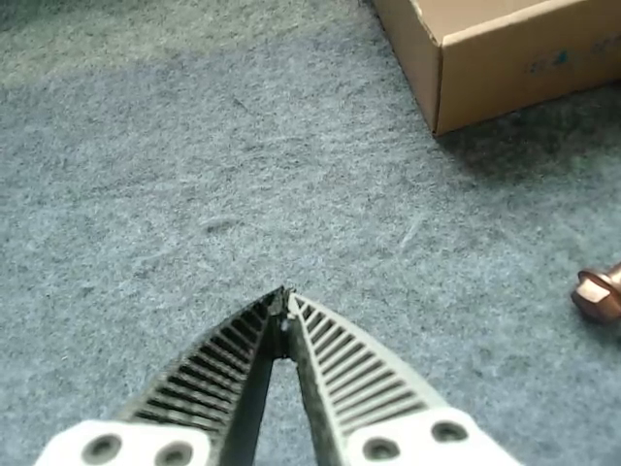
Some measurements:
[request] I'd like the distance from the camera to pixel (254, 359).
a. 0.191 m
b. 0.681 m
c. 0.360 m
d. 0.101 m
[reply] d. 0.101 m
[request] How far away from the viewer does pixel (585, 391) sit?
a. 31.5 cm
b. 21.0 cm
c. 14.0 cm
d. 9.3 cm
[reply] c. 14.0 cm
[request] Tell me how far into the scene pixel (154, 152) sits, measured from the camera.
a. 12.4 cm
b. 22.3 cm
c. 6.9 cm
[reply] b. 22.3 cm
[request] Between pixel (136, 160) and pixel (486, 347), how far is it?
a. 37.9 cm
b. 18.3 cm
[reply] b. 18.3 cm
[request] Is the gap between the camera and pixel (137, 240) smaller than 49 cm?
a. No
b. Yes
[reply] b. Yes
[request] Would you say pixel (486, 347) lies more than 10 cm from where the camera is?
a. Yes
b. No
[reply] a. Yes
